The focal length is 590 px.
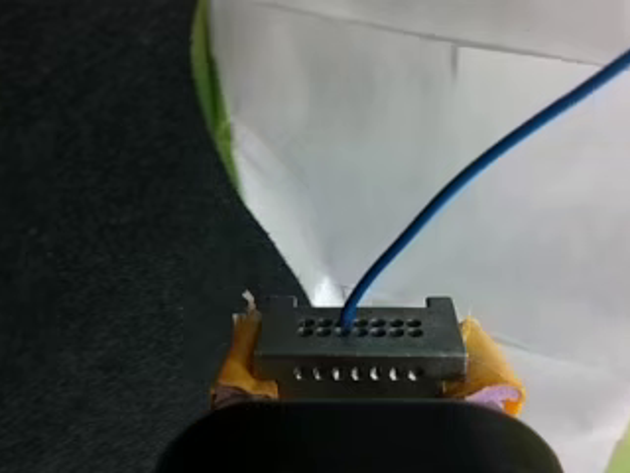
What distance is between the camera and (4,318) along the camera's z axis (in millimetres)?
378

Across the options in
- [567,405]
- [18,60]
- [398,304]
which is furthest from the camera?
[398,304]

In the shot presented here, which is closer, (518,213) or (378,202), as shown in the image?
(518,213)

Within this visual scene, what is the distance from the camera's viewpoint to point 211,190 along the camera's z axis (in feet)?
1.693

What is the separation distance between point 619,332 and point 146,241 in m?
0.362

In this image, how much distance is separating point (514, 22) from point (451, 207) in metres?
0.145

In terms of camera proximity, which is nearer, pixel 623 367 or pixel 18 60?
pixel 18 60

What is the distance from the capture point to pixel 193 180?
19.66 inches

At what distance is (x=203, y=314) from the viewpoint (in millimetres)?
478

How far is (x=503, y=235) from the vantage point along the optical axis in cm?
44.8

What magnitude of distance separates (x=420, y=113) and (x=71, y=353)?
0.952ft

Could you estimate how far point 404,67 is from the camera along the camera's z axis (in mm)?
410

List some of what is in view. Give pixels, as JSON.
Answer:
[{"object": "dark connector", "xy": [361, 347]}]

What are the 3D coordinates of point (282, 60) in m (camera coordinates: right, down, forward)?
(-0.024, -0.133, 0.454)

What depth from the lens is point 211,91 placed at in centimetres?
50.2

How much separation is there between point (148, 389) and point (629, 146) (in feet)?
1.189

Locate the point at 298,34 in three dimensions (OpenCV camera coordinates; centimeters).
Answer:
(-1.2, -14.7, 43.8)

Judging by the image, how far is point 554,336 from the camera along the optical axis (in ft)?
1.528
